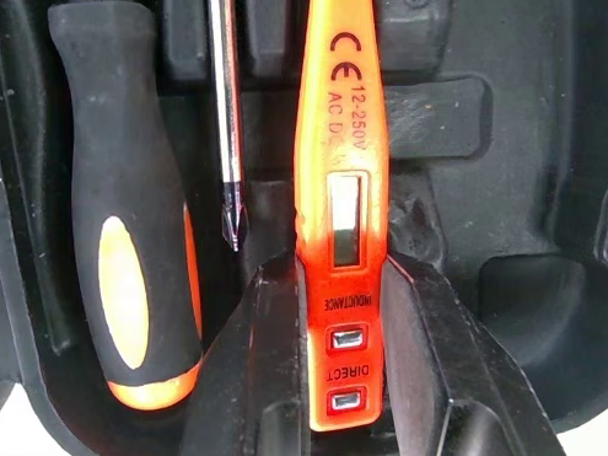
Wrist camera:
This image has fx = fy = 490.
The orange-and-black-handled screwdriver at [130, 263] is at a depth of 9.2 cm.
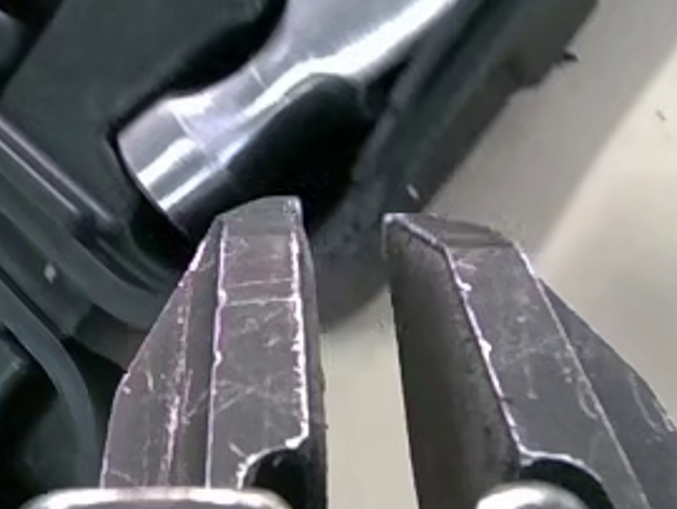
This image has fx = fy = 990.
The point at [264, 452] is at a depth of 6.5 cm.
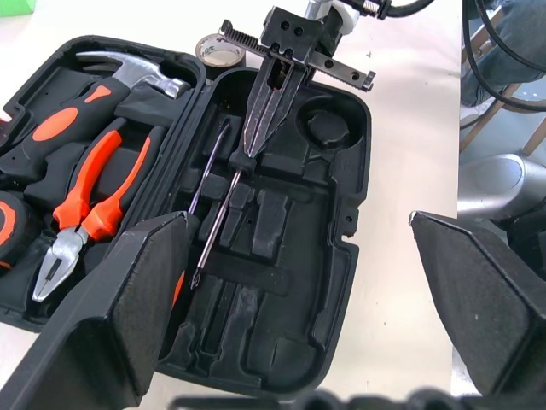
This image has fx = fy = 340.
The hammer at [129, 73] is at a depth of 29.3 cm.
